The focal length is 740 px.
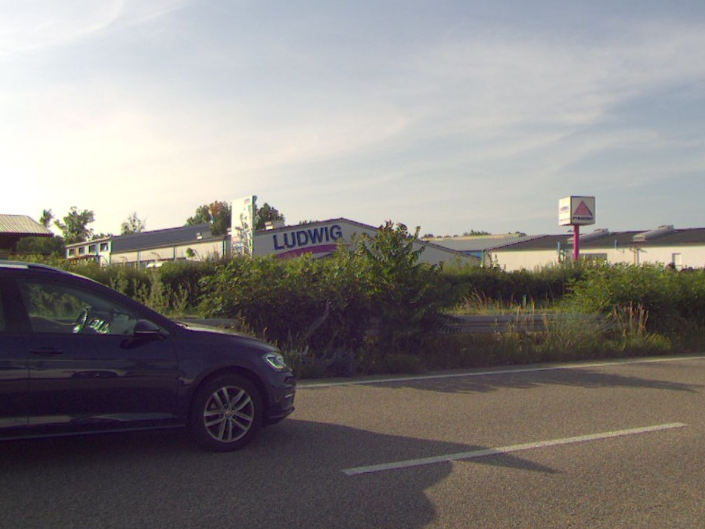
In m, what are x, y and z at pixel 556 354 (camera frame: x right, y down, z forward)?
(3.39, 1.45, 12.50)

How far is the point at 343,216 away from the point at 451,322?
164 feet

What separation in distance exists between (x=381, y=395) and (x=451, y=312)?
12.1 ft

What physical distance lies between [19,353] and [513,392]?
18.7 ft

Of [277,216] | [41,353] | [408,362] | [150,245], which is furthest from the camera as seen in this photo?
[150,245]

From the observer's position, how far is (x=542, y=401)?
8261 millimetres

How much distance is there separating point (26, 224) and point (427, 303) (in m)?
55.3

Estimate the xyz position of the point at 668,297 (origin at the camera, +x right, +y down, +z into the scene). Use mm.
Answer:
(6357, 649, 15190)

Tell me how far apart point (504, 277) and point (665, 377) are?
33.4 metres

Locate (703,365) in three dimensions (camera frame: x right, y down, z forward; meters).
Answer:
(5.37, 1.49, 11.56)

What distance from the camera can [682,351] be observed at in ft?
43.8

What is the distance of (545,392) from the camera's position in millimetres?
8837

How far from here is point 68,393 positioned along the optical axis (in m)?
5.40

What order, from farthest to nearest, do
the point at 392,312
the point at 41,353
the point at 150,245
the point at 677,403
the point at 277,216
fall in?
the point at 150,245 > the point at 277,216 > the point at 392,312 > the point at 677,403 > the point at 41,353

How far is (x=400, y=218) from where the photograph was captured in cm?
1205

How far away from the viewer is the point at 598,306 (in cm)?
1465

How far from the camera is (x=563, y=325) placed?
13221mm

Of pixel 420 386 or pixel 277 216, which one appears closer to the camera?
pixel 420 386

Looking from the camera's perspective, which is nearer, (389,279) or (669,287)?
(389,279)

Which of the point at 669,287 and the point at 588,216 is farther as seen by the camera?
the point at 588,216

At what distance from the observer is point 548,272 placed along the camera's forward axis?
4467 cm

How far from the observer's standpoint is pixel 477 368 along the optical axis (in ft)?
34.7

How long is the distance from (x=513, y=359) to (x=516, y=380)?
2.12 metres
